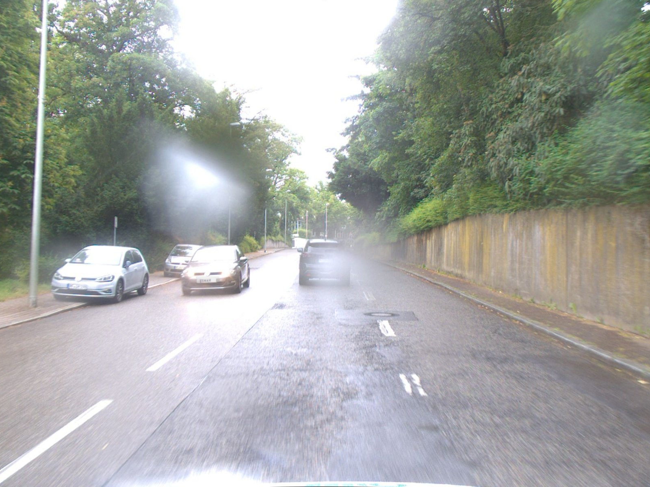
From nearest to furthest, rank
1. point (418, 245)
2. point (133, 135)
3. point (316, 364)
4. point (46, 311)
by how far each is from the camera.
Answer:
point (316, 364) → point (46, 311) → point (133, 135) → point (418, 245)

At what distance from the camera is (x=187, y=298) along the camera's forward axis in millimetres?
17853

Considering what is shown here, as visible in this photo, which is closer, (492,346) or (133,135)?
(492,346)

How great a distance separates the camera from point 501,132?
59.3 ft

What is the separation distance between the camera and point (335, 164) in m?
58.6

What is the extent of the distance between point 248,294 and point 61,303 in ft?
16.6

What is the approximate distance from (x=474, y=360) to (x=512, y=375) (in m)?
0.89

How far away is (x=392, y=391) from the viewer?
265 inches

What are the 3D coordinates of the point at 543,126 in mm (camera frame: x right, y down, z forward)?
(4916, -2527, 14777)

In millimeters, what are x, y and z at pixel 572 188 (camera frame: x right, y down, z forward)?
(4975, -1064, 13202)

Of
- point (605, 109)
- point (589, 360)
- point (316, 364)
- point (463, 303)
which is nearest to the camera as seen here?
point (316, 364)

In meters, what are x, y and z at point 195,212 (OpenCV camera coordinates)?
(-7.94, -1.85, 40.23)

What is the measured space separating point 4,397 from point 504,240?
16.1 metres

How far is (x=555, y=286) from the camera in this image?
1532 cm

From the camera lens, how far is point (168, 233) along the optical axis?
1454 inches

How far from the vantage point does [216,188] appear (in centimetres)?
4177

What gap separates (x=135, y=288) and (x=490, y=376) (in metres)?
14.0

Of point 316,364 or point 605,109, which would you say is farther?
point 605,109

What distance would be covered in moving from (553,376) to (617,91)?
6537mm

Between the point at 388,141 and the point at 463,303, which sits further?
the point at 388,141

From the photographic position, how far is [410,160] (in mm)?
42122

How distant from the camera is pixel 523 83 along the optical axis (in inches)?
590

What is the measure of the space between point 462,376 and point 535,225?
403 inches
